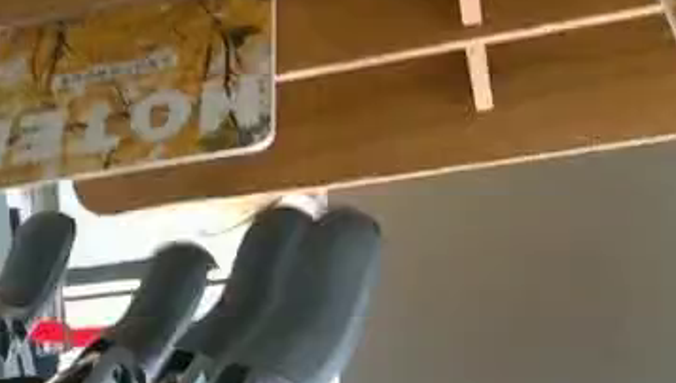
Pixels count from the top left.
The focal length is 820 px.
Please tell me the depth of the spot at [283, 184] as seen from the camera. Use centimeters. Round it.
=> roughly 19 centimeters
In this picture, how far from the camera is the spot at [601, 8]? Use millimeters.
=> roughly 161 millimeters
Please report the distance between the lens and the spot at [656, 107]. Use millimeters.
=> roughly 184 millimeters
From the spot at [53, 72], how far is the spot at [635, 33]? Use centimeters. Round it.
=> roughly 13 centimeters
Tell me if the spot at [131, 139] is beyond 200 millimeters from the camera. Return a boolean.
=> false
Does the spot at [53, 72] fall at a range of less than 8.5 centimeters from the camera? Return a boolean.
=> false
